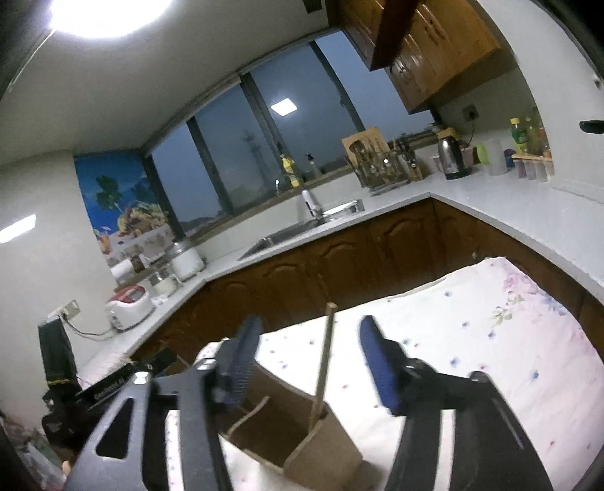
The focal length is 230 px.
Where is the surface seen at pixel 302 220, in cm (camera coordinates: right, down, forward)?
(-3.0, -29.3, 173.8)

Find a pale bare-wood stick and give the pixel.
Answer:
(325, 363)

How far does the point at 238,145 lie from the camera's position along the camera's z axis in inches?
70.60

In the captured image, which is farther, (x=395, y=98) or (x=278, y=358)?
(x=395, y=98)

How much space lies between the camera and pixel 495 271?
35.2cm

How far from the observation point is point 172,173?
196.8cm

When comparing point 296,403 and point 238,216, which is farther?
point 238,216

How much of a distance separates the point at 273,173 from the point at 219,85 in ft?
3.316

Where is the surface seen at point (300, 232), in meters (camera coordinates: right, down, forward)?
(-0.037, -0.163, 1.449)

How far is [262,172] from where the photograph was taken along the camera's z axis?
6.051ft

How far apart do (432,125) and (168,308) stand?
2181 millimetres

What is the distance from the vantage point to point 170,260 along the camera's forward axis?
162.5 centimetres

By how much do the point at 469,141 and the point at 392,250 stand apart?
983 mm

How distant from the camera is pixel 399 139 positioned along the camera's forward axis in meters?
1.285

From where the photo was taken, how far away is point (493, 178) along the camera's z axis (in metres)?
0.726

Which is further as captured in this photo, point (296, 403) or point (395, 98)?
point (395, 98)

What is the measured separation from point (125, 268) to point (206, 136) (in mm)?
1353

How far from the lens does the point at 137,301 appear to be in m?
1.069
